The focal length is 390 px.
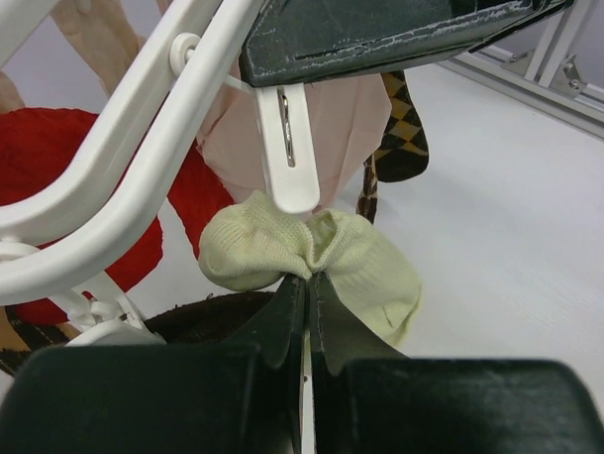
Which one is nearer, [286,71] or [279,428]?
[279,428]

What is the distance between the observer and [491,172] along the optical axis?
0.547m

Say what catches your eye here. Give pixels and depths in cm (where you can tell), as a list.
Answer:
- hanger (122, 154)
- pale sock (370, 274): 16.3 cm

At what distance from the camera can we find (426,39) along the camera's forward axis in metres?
0.120

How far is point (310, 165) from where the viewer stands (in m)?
0.123

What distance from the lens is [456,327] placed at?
431mm

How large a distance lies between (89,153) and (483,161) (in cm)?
56.7

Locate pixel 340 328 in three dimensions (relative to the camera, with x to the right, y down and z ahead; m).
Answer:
(0.009, 0.023, 0.090)

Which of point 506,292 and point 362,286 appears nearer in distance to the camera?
point 362,286

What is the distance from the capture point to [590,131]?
22.52 inches

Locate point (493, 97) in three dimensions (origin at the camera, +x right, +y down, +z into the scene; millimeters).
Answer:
(313, -211, 636)

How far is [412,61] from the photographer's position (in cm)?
12.9

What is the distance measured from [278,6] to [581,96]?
64.1 cm

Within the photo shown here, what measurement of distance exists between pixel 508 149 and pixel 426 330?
31.3 centimetres

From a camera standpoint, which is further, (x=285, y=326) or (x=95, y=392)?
(x=285, y=326)

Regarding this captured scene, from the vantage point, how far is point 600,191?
0.513 m

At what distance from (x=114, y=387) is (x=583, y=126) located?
2.348ft

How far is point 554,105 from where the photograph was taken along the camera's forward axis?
1.965 feet
